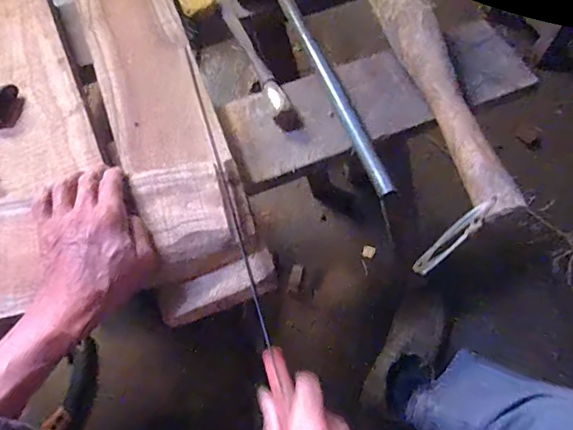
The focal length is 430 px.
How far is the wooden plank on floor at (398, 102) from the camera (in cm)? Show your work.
Edge pixels: (233, 148), (510, 46)
Real size ≈ 38.4 cm
Size in the image = √((510 − 233)² + (148 − 46)²) = 295 px
Depth = focal length × real size / size in the image = 430 × 38.4 / 295 = 56.0 cm
